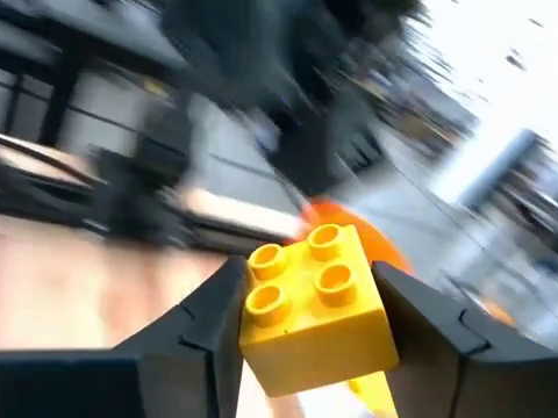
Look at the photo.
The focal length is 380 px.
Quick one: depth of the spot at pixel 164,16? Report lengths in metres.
It's roughly 0.161 metres from the lens.
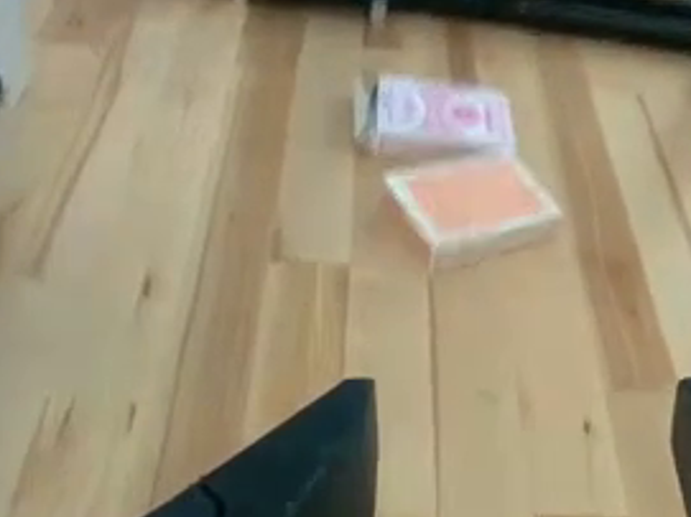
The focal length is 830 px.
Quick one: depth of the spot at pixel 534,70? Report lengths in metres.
It's roughly 0.639 metres from the lens.
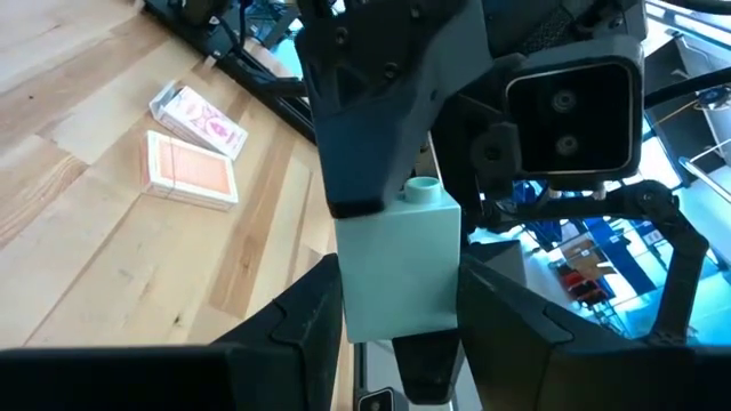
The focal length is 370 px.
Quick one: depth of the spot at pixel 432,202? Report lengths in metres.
It's roughly 0.101 metres from the lens.
